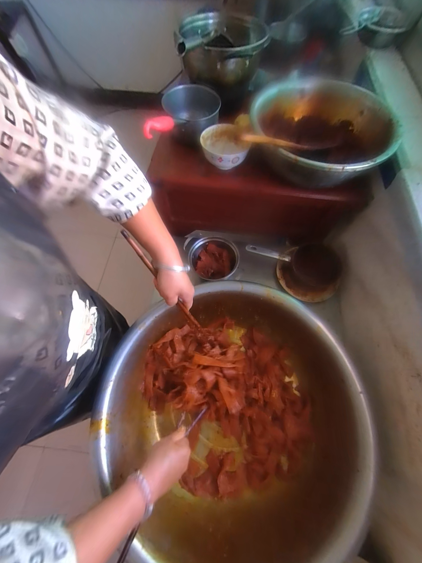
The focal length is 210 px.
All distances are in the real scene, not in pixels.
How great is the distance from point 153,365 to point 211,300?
0.235m

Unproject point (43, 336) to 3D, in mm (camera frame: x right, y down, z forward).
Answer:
(-141, 46, 182)

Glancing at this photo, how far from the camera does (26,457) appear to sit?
41.03 inches

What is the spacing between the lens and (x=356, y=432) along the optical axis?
42.4 centimetres

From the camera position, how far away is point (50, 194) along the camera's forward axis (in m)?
0.275

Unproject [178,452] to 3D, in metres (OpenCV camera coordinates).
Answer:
(-0.060, 0.319, 0.400)

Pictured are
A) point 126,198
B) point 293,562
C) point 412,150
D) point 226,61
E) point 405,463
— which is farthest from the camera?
point 226,61

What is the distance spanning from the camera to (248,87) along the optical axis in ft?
2.454

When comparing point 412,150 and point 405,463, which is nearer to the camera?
point 405,463

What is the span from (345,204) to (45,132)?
2.185ft

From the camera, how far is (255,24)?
68.8 cm

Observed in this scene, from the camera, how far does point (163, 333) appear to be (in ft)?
1.902

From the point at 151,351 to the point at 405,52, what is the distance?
3.717ft

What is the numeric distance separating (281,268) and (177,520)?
67.9 cm

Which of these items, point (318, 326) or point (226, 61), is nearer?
point (318, 326)

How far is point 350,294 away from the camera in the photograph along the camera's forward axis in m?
0.655

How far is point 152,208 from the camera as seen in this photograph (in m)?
0.370

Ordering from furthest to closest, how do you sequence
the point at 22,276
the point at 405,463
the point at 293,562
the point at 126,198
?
1. the point at 405,463
2. the point at 293,562
3. the point at 126,198
4. the point at 22,276

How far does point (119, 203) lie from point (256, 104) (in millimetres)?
492

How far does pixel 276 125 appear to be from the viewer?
650mm

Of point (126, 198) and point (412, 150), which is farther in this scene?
point (412, 150)

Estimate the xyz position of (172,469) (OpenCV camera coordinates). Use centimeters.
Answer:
(-6.8, 33.6, 38.3)

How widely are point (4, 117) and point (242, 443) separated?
0.712 m
